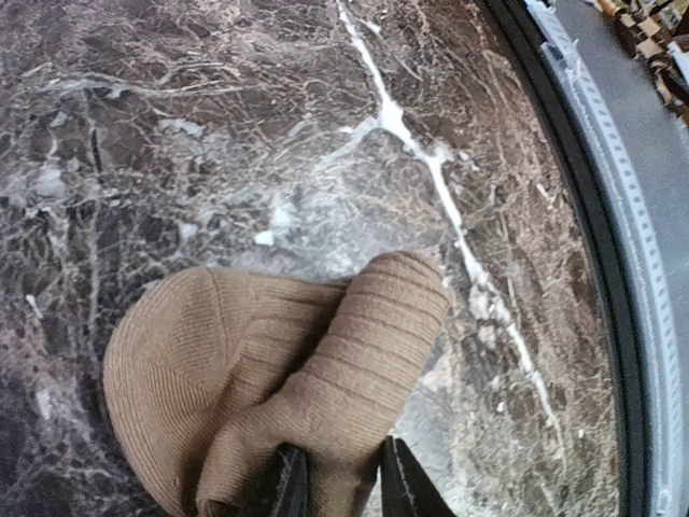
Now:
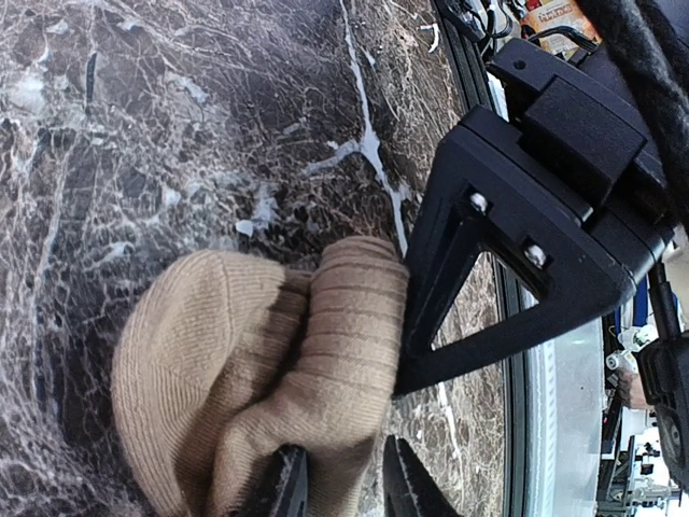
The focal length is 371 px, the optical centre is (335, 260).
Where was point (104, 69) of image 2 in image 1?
[106, 140]
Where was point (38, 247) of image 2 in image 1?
[86, 302]
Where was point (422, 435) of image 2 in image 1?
[504, 407]
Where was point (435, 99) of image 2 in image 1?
[464, 44]
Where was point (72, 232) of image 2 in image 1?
[111, 283]
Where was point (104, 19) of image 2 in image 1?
[95, 96]
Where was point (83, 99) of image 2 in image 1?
[94, 172]
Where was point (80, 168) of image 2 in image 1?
[105, 230]
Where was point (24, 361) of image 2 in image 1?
[92, 392]
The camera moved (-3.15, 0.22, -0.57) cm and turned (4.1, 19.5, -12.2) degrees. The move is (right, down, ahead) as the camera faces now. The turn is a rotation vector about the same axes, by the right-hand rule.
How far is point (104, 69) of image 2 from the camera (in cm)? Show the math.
Same point in image 1: (106, 140)
Lens distortion: too large to triangulate
Estimated depth ≈ 8.2 cm
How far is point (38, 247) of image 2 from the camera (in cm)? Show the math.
Same point in image 1: (86, 302)
Lens distortion: too large to triangulate
Estimated depth ≈ 6.7 cm
